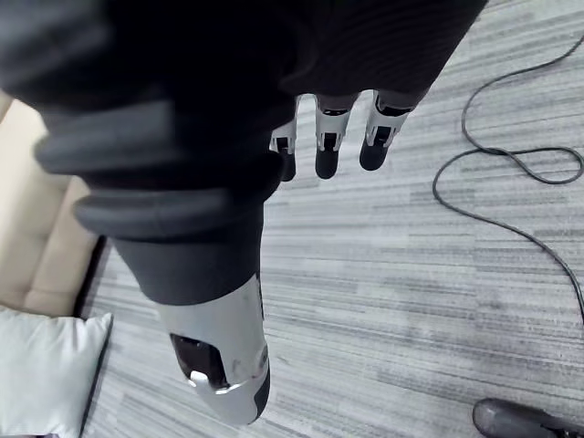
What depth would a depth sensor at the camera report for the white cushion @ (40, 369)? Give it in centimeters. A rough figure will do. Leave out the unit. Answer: 90
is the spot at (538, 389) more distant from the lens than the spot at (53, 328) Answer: Nope
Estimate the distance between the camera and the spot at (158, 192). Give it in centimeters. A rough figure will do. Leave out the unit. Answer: 5
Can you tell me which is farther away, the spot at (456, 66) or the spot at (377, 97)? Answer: spot at (456, 66)
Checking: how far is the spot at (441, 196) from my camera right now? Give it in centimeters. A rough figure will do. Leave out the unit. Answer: 63
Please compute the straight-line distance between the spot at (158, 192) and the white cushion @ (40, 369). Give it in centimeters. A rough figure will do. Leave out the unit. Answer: 124
